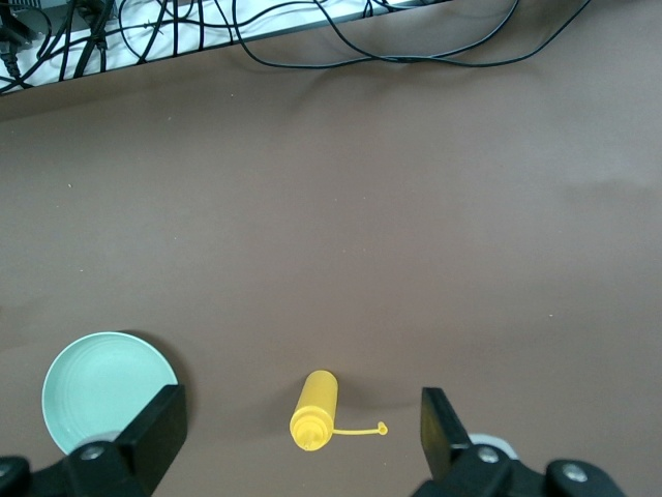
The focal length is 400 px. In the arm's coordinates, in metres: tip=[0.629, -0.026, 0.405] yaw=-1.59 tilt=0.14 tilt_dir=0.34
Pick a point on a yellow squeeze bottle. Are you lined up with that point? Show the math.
Yellow squeeze bottle: at (311, 424)
Spot straight below the gripper: (338, 297)
Offset right in the image ≈ -0.026 m
Offset up in the image ≈ -0.121 m
Image right, in the arm's axes = (cos(yaw), sin(yaw)) = (cos(-1.59), sin(-1.59)) = (-0.019, -1.000)
Image up, in the arm's axes = (-sin(yaw), cos(yaw)) = (1.000, -0.019)
Move = offset right × image right + offset up × image up = -0.026 × (-0.019, -1.000) + (-0.121) × (1.000, -0.019) = (-0.121, 0.028) m
Target = tip + move = (0.629, -0.026) + (-0.121, 0.028) = (0.508, 0.002) m
Length of the move = √((-0.121)² + 0.028²) = 0.124 m
Lined up (within 0.02 m)? 0.124 ≥ 0.02, so no
